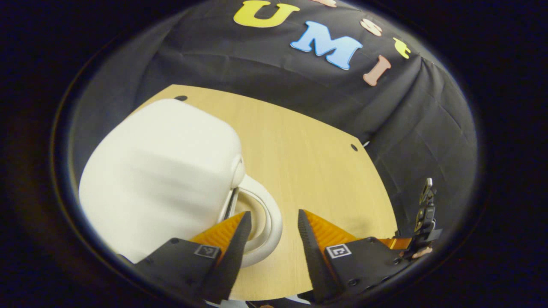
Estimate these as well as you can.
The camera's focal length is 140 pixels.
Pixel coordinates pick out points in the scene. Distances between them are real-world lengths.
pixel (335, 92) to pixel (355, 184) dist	63.9 centimetres.
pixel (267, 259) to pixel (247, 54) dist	97.1 centimetres.
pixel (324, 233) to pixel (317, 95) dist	86.1 centimetres.
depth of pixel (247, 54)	55.2 centimetres.
